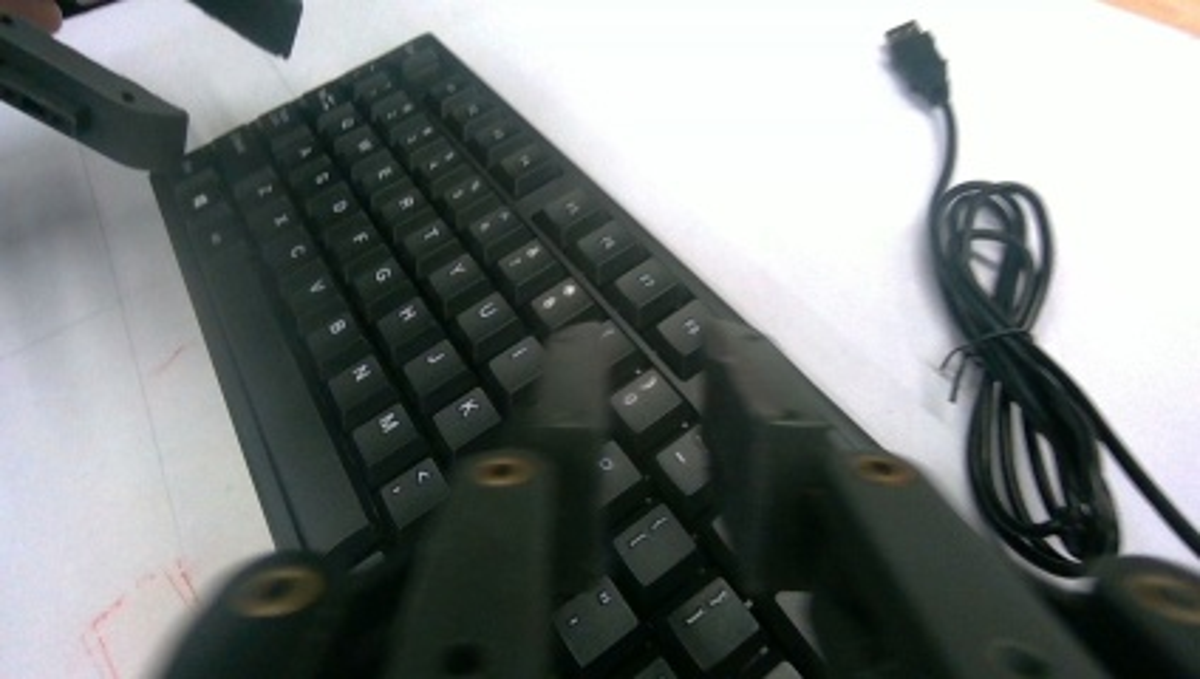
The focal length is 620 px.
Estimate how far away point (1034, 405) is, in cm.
14.6
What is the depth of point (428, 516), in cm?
14.0
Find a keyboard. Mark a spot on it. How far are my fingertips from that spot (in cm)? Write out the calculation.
Where the fingertips would meet: at (647, 374), depth ~ 11.2 cm
Keyboard: at (397, 239), depth ~ 19.5 cm
Forward = object depth - fingertip depth = 19.5 - 11.2 = 8.3 cm
Right of the fingertips ~ -7.3 cm
Down from the fingertips ~ -3.8 cm
Straight-line distance = sqrt(forward**2 + right**2 + down**2) = sqrt(8.3**2 + (-7.3)**2 + (-3.8)**2) = 11.7 cm
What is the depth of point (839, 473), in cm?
7.0
